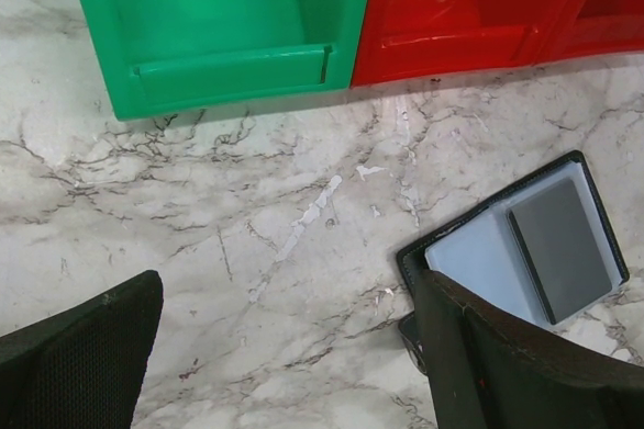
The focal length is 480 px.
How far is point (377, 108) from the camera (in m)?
0.29
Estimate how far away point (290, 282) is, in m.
0.28
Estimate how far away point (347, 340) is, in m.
0.29
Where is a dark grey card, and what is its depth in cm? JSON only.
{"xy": [551, 223], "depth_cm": 31.3}
